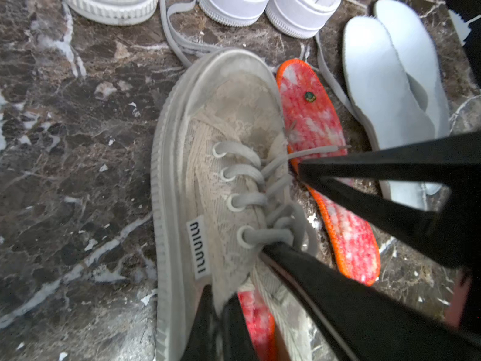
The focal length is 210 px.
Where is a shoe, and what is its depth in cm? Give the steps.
Position in the image: (127, 14)
Endpoints: (77, 12), (153, 12)
Size in the image = 153 - 77 = 76 px
True size ~ 5.8 cm
Distance = focal length * true size / size in the image = 210 * 5.8 / 76 = 16.0 cm
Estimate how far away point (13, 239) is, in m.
0.130
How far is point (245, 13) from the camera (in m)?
0.193
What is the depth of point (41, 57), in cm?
15.1
